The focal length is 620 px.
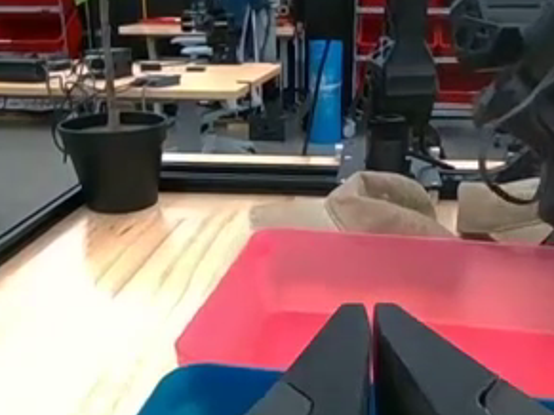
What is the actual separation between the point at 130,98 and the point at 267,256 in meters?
1.690

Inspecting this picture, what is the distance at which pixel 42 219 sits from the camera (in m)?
0.684

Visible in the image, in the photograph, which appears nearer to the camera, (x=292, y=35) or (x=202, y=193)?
(x=202, y=193)

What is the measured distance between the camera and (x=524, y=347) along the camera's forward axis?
437mm

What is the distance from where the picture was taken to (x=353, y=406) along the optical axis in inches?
2.65

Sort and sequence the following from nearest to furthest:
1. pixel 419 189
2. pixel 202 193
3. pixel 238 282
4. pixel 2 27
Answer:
pixel 238 282
pixel 419 189
pixel 202 193
pixel 2 27

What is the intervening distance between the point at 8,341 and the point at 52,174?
368.4 centimetres

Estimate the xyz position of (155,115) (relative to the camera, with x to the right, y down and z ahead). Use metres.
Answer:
(-0.149, -0.113, 0.776)

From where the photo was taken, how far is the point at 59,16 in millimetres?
5159

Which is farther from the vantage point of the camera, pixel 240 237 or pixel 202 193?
pixel 202 193

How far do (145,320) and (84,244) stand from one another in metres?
0.182

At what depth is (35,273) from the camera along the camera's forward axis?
578 mm

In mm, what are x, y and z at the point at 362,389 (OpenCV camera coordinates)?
(10, 22, 73)

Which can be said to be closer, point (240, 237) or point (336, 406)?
point (336, 406)

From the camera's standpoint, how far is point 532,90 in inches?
17.79

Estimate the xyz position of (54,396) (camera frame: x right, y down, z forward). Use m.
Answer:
(-0.142, 0.122, 0.399)

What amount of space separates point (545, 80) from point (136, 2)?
5246mm

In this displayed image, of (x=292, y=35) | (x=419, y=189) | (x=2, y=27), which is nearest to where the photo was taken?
(x=419, y=189)

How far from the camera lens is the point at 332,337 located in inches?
3.45

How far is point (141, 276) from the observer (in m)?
0.568

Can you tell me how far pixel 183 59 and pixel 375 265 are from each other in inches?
97.11

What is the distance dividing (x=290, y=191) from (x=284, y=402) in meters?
0.716

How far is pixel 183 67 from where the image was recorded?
2.527 m
